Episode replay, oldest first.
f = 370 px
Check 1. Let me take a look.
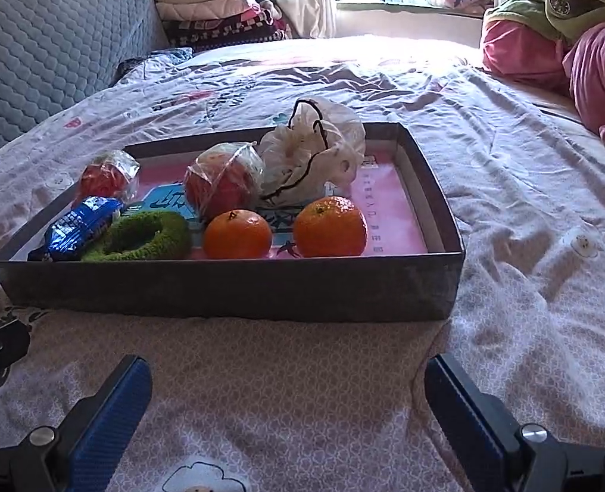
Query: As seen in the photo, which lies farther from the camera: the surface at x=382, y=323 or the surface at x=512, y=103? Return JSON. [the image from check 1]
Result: {"answer": "surface at x=512, y=103"}
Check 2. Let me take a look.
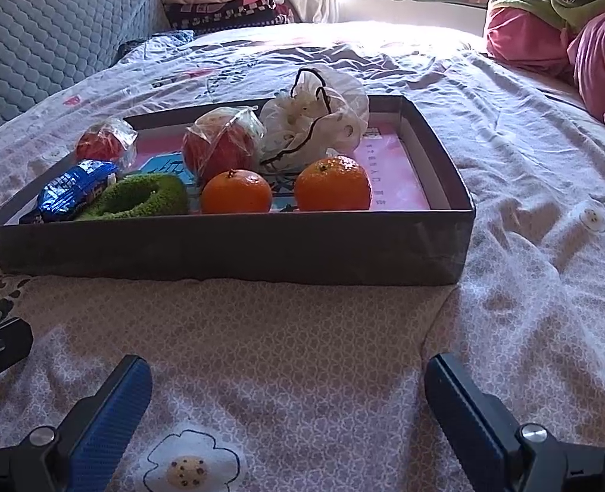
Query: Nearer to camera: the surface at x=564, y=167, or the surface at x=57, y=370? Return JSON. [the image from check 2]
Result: {"answer": "surface at x=57, y=370"}
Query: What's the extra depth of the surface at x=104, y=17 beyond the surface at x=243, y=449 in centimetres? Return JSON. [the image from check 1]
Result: {"answer_cm": 95.2}
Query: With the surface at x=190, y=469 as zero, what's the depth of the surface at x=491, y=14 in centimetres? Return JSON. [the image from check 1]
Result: {"answer_cm": 70.3}
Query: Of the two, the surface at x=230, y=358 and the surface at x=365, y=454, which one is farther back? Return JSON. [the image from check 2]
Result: {"answer": "surface at x=230, y=358"}
